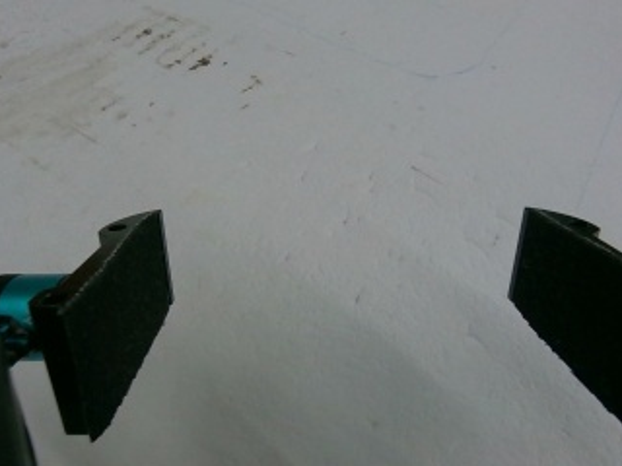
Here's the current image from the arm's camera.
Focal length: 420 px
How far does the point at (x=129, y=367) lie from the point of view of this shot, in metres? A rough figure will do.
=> 0.08 metres.
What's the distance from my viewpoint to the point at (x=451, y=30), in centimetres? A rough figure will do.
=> 26 centimetres.
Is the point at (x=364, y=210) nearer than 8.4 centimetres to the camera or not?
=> Nope.
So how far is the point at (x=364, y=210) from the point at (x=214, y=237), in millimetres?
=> 59 millimetres.
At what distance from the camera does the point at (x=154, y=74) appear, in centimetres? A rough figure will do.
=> 21 centimetres.
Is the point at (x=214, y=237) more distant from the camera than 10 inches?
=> Nope.
